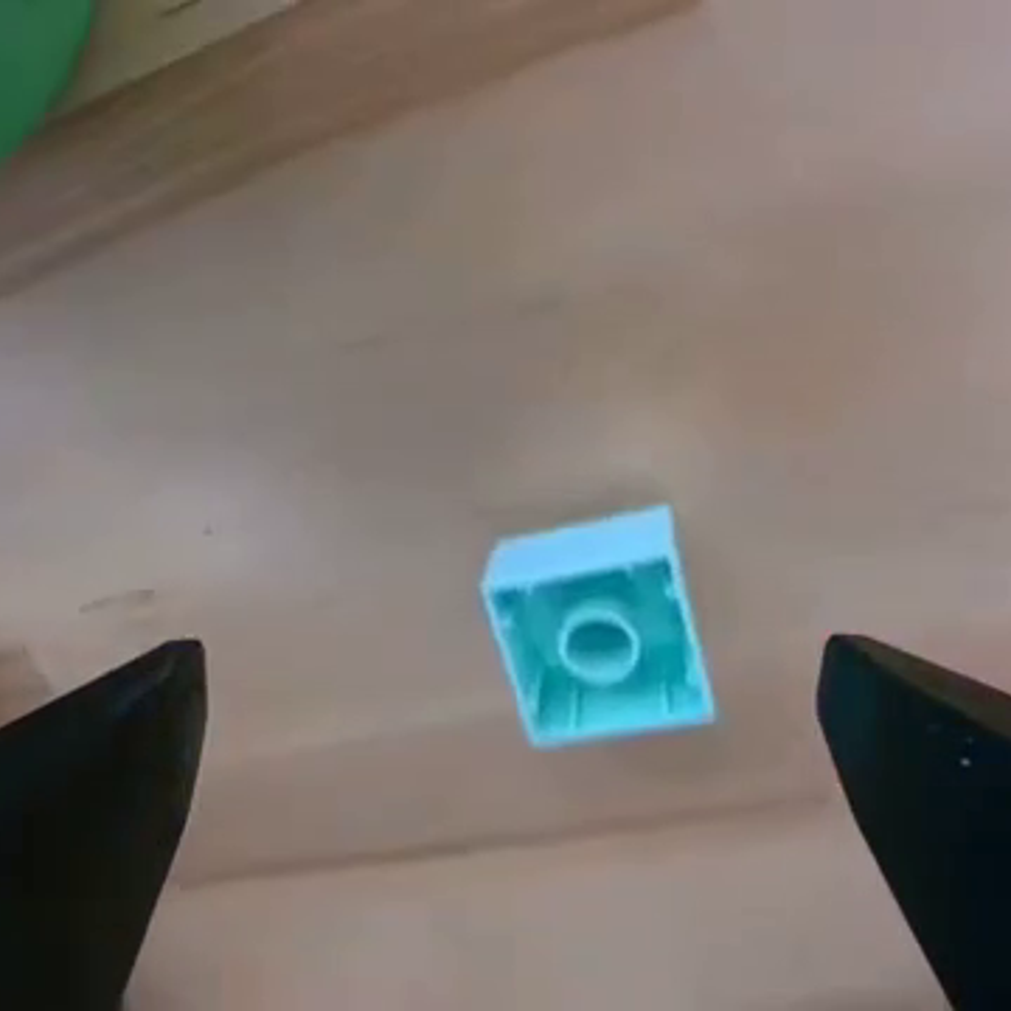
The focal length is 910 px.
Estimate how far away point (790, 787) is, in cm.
17.9
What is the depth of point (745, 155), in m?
0.139
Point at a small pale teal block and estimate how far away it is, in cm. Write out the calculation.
Position in the image: (585, 593)
Edge pixels: (572, 527), (617, 736)
Size in the image = sqrt((617 - 572)^2 + (736 - 527)^2) = 214 px
Real size ≈ 3.7 cm
Depth = focal length * real size / size in the image = 910 * 3.7 / 214 = 15.7 cm
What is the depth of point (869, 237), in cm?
14.0
